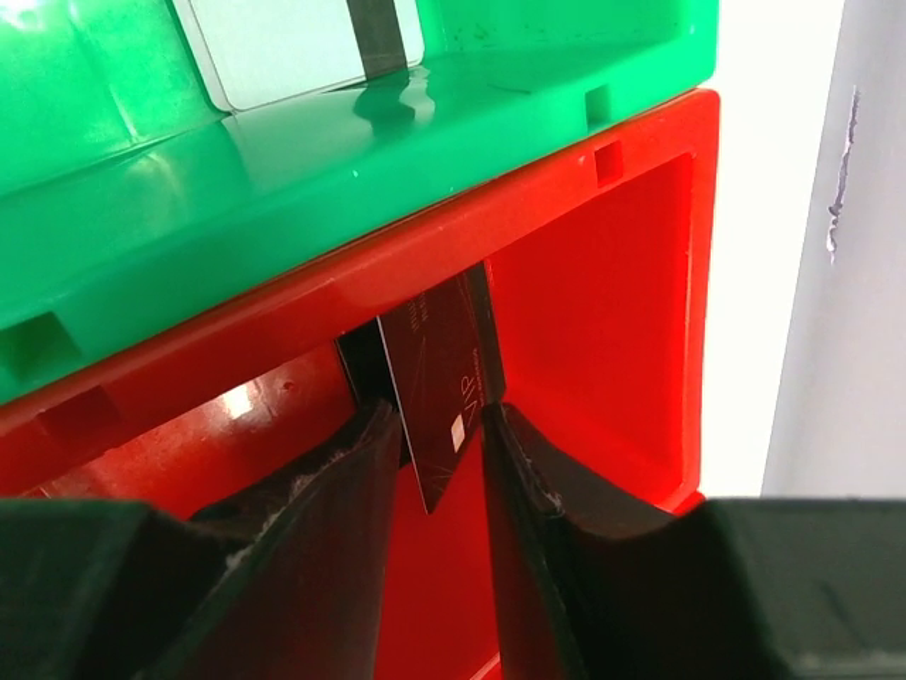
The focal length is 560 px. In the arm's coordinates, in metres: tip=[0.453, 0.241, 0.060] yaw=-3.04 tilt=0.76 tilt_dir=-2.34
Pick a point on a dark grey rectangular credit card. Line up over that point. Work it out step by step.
Dark grey rectangular credit card: at (429, 353)
Where the gripper would land: (409, 376)
Offset right in the picture ~ 0.007 m
Offset up in the picture ~ 0.004 m
Picture right, in the arm's axes = (cos(yaw), sin(yaw)) = (cos(-3.04), sin(-3.04)) = (-0.995, -0.101)
Picture up, in the arm's axes = (-sin(yaw), cos(yaw)) = (0.101, -0.995)
Move = offset right * picture right + offset up * picture up = 0.007 * (-0.995, -0.101) + 0.004 * (0.101, -0.995) = (-0.007, -0.005) m
Goal = tip + move = (0.453, 0.241) + (-0.007, -0.005) = (0.446, 0.236) m
Distance to move = sqrt((-0.007)**2 + (-0.005)**2) = 0.009 m
Lined up before the move (within 0.02 m)? 0.009 < 0.02, so yes
